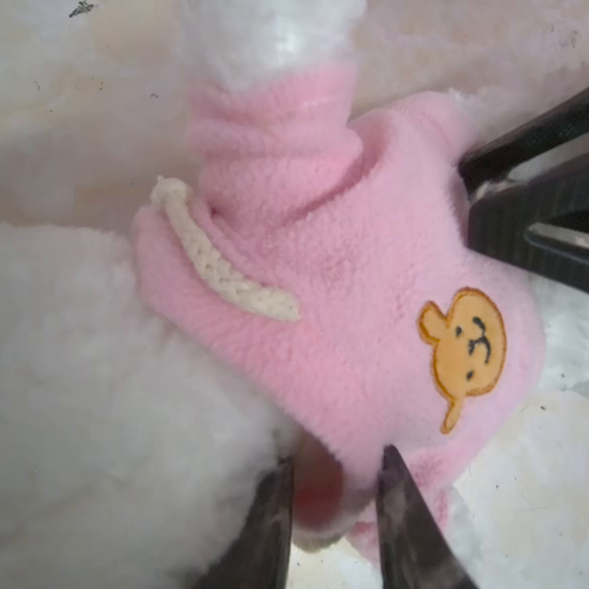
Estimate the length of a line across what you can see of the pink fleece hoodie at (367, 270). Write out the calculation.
True span ≈ 13.0 cm
Opposite edges: (191, 89), (508, 415)
Span in the image = sqrt((508 - 191)^2 + (415 - 89)^2) = 455 px
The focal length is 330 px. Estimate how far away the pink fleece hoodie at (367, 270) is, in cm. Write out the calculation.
Distance from the camera = focal length * true span / span in the image = 330 * 13.0 / 455 = 9.4 cm
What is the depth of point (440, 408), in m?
0.09
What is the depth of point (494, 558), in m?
0.17
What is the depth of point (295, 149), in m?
0.08
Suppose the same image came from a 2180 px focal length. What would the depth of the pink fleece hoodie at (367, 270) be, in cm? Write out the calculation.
Distance from the camera = focal length * true span / span in the image = 2180 * 13.0 / 455 = 62.3 cm
